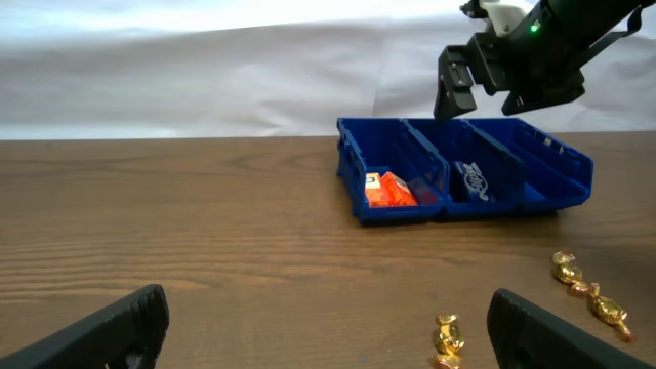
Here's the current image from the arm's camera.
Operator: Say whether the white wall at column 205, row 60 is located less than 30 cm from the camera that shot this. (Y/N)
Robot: N
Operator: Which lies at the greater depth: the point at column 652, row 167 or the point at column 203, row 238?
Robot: The point at column 652, row 167
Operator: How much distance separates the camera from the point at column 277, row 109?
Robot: Approx. 58.3 cm
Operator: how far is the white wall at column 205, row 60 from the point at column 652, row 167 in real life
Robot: Approx. 78.6 cm
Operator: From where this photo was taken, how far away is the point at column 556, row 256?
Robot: Approx. 36.2 cm
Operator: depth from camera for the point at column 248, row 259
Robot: Approx. 34.7 cm
